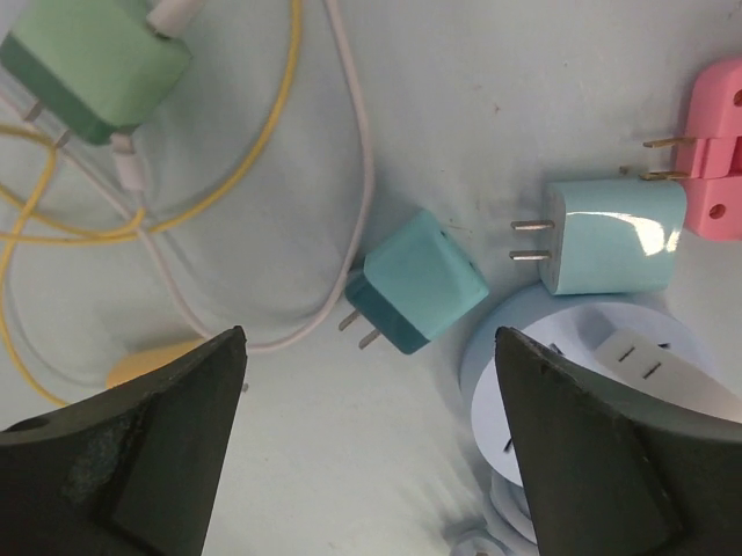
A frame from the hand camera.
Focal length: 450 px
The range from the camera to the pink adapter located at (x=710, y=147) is 15.9 centimetres.
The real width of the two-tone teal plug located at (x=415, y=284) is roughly 4.5 centimetres.
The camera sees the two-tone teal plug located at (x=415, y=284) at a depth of 17.4 centimetres.
